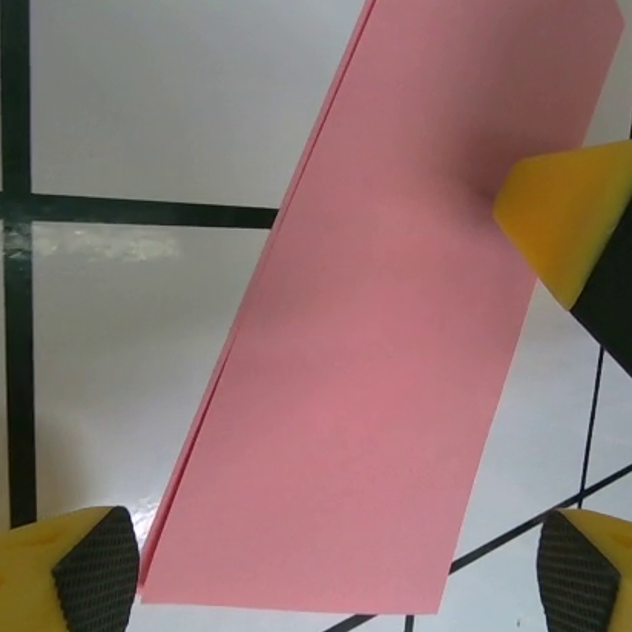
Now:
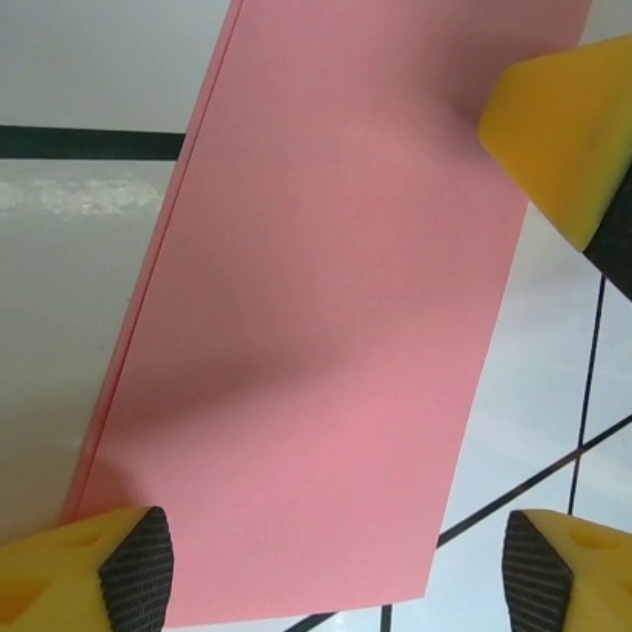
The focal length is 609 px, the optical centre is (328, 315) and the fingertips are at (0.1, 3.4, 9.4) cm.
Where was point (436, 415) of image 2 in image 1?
[454, 450]
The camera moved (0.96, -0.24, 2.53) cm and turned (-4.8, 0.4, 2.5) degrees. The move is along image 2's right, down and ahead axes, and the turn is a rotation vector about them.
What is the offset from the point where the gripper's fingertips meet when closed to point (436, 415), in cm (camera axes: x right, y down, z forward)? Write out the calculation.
In image 1: (454, 450)
Lens distortion: small
Corrected for the turn = (454, 450) rotated by (4.8, -0.4, -2.5) degrees = (452, 392)
Parallax in y = 392 − 415 = -23 px
Pixels from centre = 392 − 315 = 77 px
Depth = (focal length × move down − pixels from centre × move ahead) ÷ parallax = (609 × (-0.24) − 77 × 2.53) ÷ (-23) = (-146.16 − 194.81) ÷ (-23) = -340.97 ÷ (-23) = 14.8 cm
Right of the camera = (x − centre x) × depth ÷ focal length = (436 − 328) × 14.8 ÷ 609 = 2.6 cm
Down from the camera = (y − centre y) × depth ÷ focal length = (415 − 315) × 14.8 ÷ 609 = 2.4 cm
Offset = (right, down, depth) − fingertips = (2.6, 2.4, 14.8) − (0.1, 3.4, 9.4) = (2.5, -1.0, 5.4) cm
Between the fingers? no
